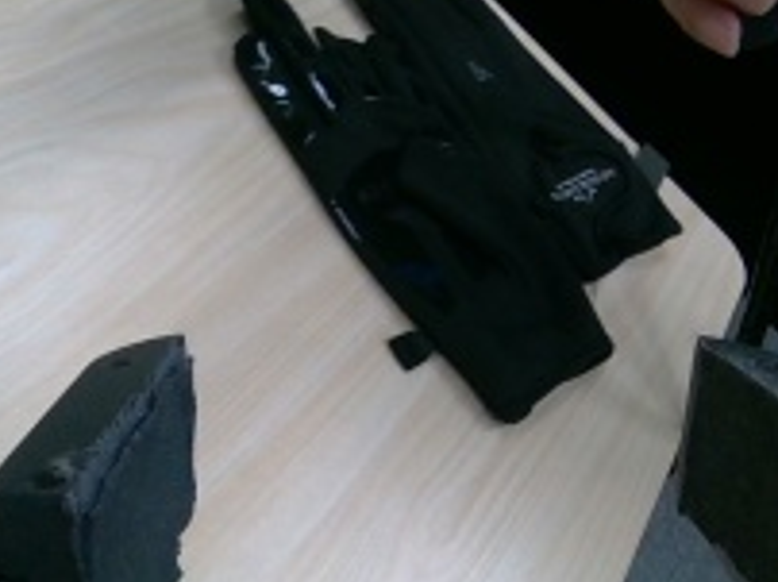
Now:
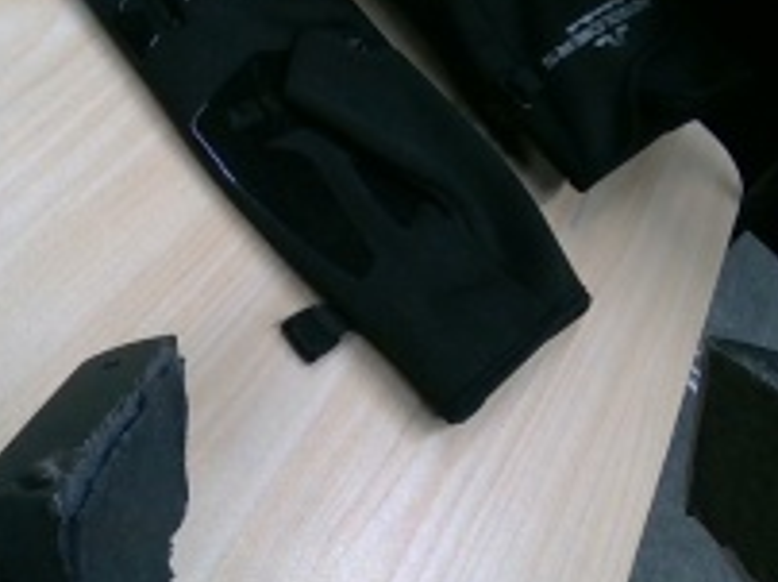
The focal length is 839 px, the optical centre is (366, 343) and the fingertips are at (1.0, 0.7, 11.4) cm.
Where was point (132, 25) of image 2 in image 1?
[293, 127]
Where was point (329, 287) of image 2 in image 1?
[422, 318]
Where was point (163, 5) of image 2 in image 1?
[316, 114]
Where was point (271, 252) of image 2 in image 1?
[383, 291]
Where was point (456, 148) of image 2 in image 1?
[515, 228]
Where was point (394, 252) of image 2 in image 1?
[470, 298]
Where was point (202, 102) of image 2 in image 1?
[339, 183]
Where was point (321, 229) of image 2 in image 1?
[419, 278]
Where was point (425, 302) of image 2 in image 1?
[491, 336]
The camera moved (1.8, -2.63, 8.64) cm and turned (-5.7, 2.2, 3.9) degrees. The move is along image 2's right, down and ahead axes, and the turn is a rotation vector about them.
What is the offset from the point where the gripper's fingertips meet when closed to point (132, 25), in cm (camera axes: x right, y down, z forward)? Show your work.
Match in image 1: (293, 127)
Lens distortion: small
Without the rotation = (293, 127) rotated by (5.7, -2.2, -3.9) degrees = (240, 41)
Shift in x = 240 − 132 = 108 px
Pixels from centre = 240 − 366 = -126 px
Depth = (focal length × move right − pixels from centre × move ahead) / shift = (839 × 1.8 − (-126) × 8.64) / 108 = (1510.2 − (-1088.64)) / 108 = 2598.84 / 108 = 24.1 cm
Right of the camera = (x − centre x) × depth / focal length = (132 − 366) × 24.1 / 839 = -6.7 cm
Down from the camera = (y − centre y) × depth / focal length = (25 − 343) × 24.1 / 839 = -9.1 cm
Offset = (right, down, depth) − fingertips = (-6.7, -9.1, 24.1) − (1.0, 0.7, 11.4) = (-7.7, -9.8, 12.7) cm
Between the fingers? no
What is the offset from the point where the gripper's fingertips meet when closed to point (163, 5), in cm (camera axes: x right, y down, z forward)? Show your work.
Match in image 1: (316, 114)
Lens distortion: small
Without the rotation = (316, 114) rotated by (5.7, -2.2, -3.9) degrees = (262, 26)
Shift in x = 262 − 163 = 99 px
Pixels from centre = 262 − 366 = -104 px
Depth = (focal length × move right − pixels from centre × move ahead) / shift = (839 × 1.8 − (-104) × 8.64) / 99 = (1510.2 − (-898.56)) / 99 = 2408.76 / 99 = 24.3 cm
Right of the camera = (x − centre x) × depth / focal length = (163 − 366) × 24.3 / 839 = -5.9 cm
Down from the camera = (y − centre y) × depth / focal length = (5 − 343) × 24.3 / 839 = -9.8 cm
Offset = (right, down, depth) − fingertips = (-5.9, -9.8, 24.3) − (1.0, 0.7, 11.4) = (-6.9, -10.5, 12.9) cm
Between the fingers? no
